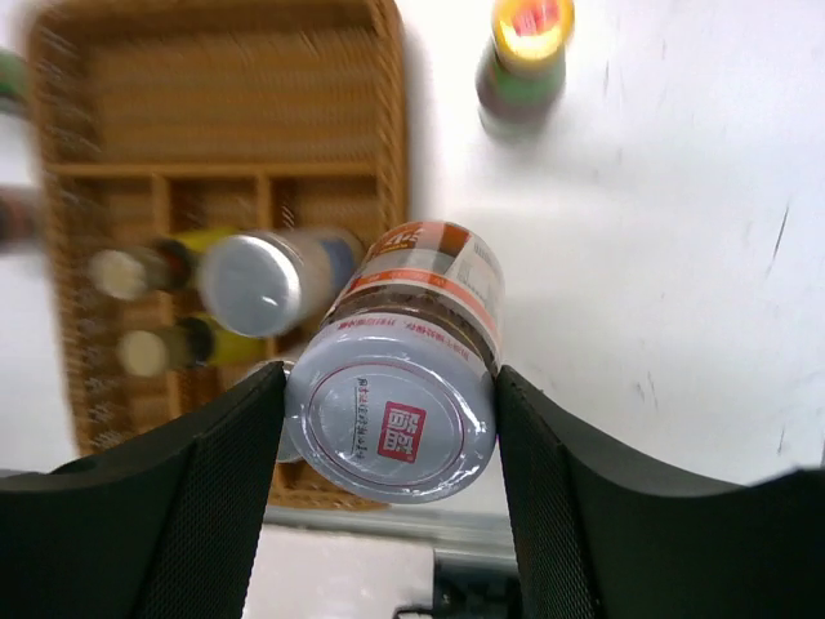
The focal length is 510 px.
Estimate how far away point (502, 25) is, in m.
0.209
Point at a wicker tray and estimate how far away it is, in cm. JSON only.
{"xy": [184, 115], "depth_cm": 42.1}
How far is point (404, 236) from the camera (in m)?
0.194
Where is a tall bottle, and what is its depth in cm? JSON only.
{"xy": [126, 274], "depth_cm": 29.0}
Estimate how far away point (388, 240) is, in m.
0.198
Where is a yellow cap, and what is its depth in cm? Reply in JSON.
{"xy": [531, 29], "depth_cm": 20.7}
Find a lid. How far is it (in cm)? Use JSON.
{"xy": [248, 276], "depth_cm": 28.0}
